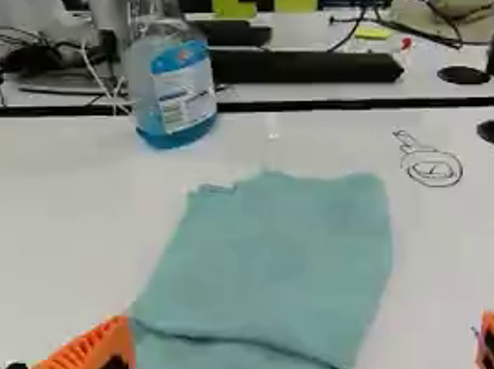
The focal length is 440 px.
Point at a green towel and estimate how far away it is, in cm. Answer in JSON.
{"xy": [256, 309], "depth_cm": 32.3}
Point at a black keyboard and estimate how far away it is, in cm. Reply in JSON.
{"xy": [235, 67], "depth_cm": 72.2}
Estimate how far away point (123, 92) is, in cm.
65.7
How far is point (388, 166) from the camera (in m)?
0.528
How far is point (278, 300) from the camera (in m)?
0.333
